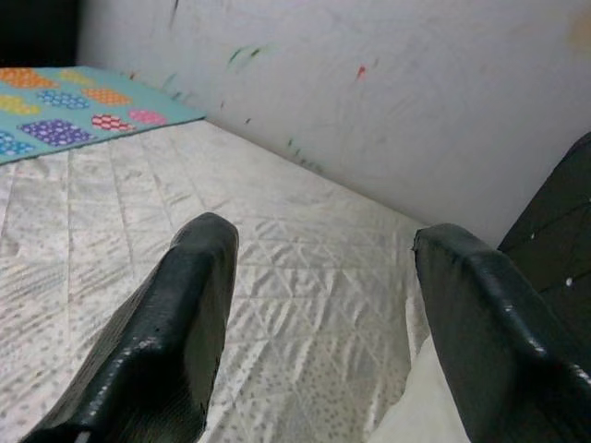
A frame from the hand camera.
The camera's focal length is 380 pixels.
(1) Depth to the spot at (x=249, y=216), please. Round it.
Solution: About 94 cm.
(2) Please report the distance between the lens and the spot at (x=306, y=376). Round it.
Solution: About 59 cm.
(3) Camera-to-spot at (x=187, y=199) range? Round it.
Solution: About 91 cm.
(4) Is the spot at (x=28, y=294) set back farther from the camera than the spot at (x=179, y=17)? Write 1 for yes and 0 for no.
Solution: 0
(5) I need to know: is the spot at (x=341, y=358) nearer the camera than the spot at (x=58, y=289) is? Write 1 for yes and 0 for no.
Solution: 0
